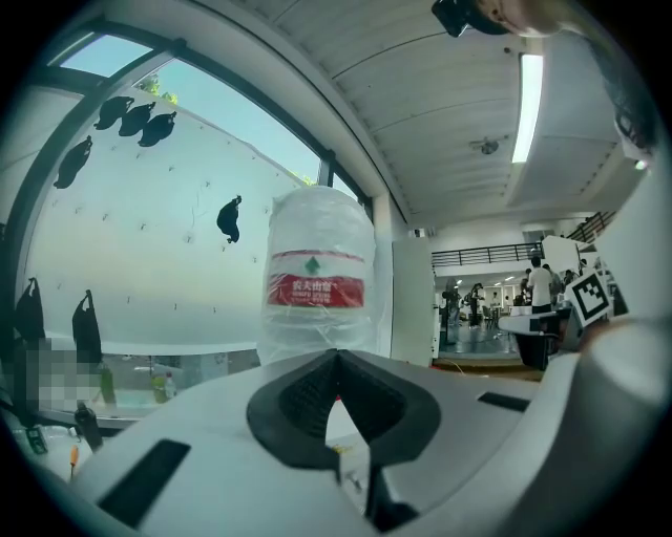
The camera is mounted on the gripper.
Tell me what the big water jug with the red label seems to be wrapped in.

It seems to be wrapped in thin, clear plastic.

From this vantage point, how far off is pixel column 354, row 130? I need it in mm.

about 1321 millimetres

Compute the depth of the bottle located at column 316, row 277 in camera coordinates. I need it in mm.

about 277 millimetres

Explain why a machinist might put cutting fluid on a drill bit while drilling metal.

Cutting fluid cools and lubricates the bit, which helps it cut cleanly and last longer.

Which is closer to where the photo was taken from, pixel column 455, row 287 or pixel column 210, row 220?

pixel column 210, row 220

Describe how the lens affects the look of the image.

The wide fisheye lens bends straight lines into curves and leaves the corners dark.

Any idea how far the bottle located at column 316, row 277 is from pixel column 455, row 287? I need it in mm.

about 3920 millimetres

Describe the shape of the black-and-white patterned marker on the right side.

Square, tilted at an angle

